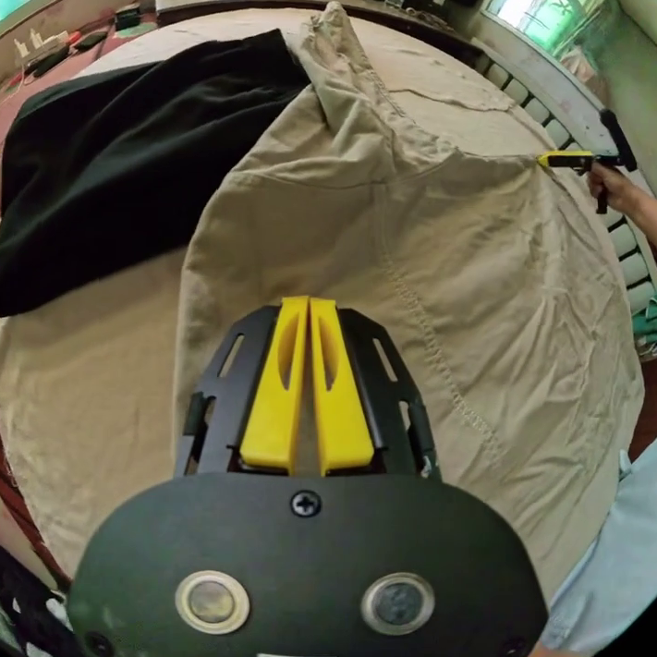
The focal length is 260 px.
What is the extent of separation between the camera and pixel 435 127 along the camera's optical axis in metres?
0.321

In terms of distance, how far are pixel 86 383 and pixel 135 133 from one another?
0.221m

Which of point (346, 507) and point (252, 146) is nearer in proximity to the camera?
point (346, 507)

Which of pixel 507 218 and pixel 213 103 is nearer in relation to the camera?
pixel 213 103

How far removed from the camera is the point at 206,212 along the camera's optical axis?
0.149 metres

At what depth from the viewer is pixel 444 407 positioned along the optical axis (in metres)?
0.206

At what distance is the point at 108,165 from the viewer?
134mm

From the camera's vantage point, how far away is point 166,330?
0.560 ft

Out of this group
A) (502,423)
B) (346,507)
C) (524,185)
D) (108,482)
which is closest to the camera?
(346,507)

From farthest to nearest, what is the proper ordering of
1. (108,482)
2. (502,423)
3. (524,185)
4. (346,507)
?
(524,185) > (502,423) > (108,482) > (346,507)

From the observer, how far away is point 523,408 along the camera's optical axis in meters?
0.228

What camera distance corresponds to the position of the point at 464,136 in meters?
0.340

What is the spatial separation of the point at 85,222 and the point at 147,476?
0.191 m

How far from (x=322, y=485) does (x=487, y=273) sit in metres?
0.277

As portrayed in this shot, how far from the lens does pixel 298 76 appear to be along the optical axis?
19.5 centimetres

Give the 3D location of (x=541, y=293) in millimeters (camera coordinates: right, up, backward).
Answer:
(278, 38, -272)

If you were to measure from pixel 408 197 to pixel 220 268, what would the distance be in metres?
0.193

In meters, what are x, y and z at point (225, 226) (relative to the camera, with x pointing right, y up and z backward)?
(-0.068, 0.067, -0.155)

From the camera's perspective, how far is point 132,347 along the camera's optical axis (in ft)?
0.528

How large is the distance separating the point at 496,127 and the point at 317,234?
1.916 feet

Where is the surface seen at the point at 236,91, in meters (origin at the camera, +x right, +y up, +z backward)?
(-0.089, 0.235, -0.180)

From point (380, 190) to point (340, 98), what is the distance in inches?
3.86

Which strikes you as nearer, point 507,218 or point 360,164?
point 360,164
